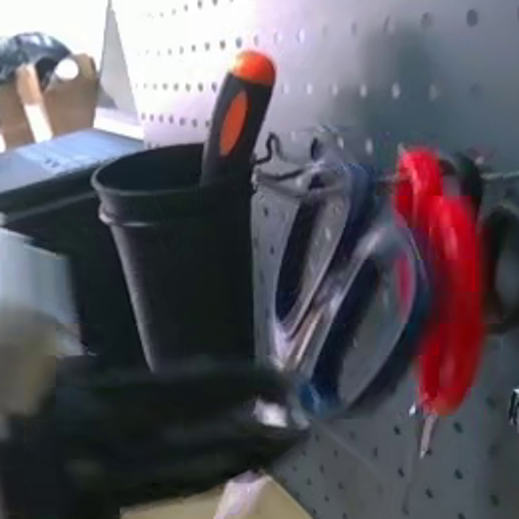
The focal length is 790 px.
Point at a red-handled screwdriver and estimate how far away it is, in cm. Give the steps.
Location: (244, 96)
Endpoints: (219, 179), (257, 53)
Apparent size = √((257 - 219)² + (179 - 53)²) = 132 px
Actual size ≈ 6.0 cm
Depth = focal length · actual size / apparent size = 790 · 6.0 / 132 = 35.9 cm
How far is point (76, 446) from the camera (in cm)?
26.1
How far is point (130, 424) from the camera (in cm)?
26.8
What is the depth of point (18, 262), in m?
0.252
